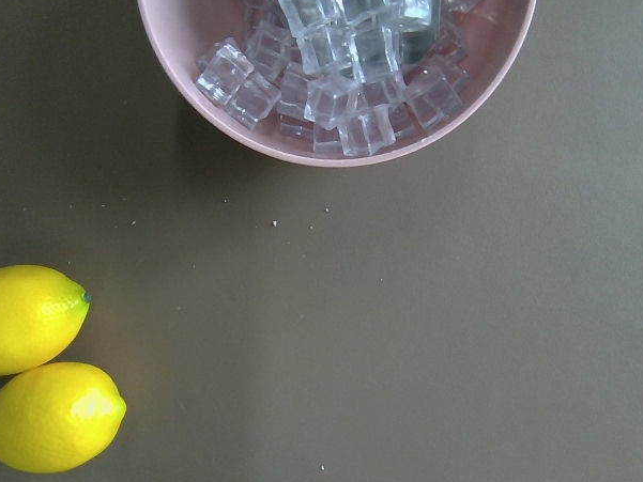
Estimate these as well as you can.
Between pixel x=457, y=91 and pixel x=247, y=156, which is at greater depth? Pixel x=247, y=156.
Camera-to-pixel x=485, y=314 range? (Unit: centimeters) 34.5 centimeters.
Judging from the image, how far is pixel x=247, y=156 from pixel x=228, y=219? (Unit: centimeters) 4.6 centimeters.
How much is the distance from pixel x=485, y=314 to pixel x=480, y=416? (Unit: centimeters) 7.2 centimeters.
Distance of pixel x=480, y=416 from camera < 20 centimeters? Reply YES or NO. NO.
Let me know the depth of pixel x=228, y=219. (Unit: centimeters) 34.4 centimeters.
